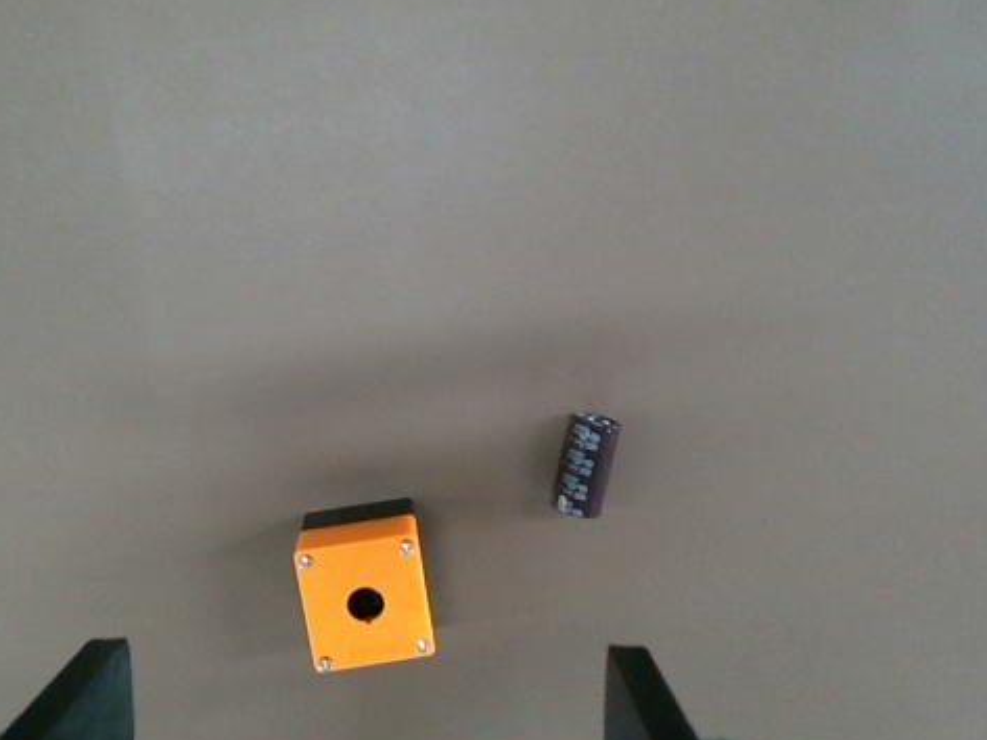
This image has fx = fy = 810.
Prompt: how far is the cylinder in front of gripper along the direction its pointing
Reply in plain English.
Response: About 13.2 inches, forward only.

Prompt: What's the approach-axis offset to the box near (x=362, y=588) from the fingertips? Reply in plain English.
Response: 12.0 inches ahead.

Prompt: If you want to line up with the box, is it a left or a right move? Reply in plain English.
Response: It's left for the box.

Prompt: Left/right offset of the cylinder with respect to the end effector? Reply in plain English.
Response: Estimate: 4.4 inches right.

